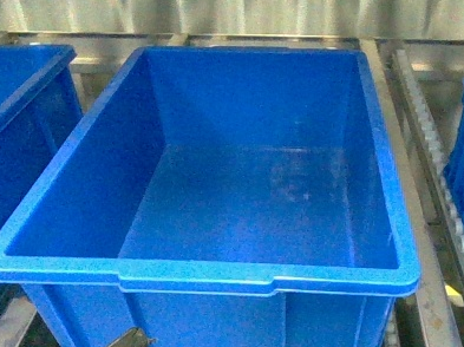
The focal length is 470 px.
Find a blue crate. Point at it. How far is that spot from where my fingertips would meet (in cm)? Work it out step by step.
Where the fingertips would meet: at (333, 341), depth ~ 10.2 cm
Blue crate: at (217, 211), depth ~ 69.0 cm
Forward = object depth - fingertip depth = 69.0 - 10.2 = 58.8 cm
Right of the fingertips ~ -11.7 cm
Down from the fingertips ~ -6.5 cm
Straight-line distance = sqrt(forward**2 + right**2 + down**2) = sqrt(58.8**2 + (-11.7)**2 + (-6.5)**2) = 60.3 cm
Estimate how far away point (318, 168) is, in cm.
80.3
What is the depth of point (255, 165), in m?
0.799
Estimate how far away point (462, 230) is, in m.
0.641
